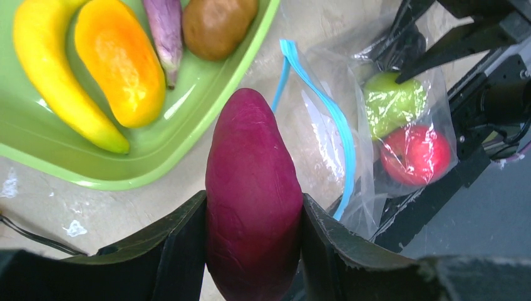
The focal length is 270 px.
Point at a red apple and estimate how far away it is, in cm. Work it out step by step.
Location: (415, 150)
Opposite edges: (416, 125), (416, 185)
Size in the image = 185 - 125 = 60 px
True size ≈ 7.2 cm
Distance from the camera = focal length * true size / size in the image = 270 * 7.2 / 60 = 32.4 cm
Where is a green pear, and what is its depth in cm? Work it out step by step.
Location: (395, 101)
Opposite edges: (390, 72), (400, 127)
Size in the image = sqrt((400 - 390)^2 + (127 - 72)^2) = 56 px
True size ≈ 6.7 cm
Distance from the camera = focal length * true size / size in the image = 270 * 6.7 / 56 = 32.3 cm
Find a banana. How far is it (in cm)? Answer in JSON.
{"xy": [43, 15], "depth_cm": 23.1}
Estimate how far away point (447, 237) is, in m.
0.412
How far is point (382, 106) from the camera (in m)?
0.322
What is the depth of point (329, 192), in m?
0.358
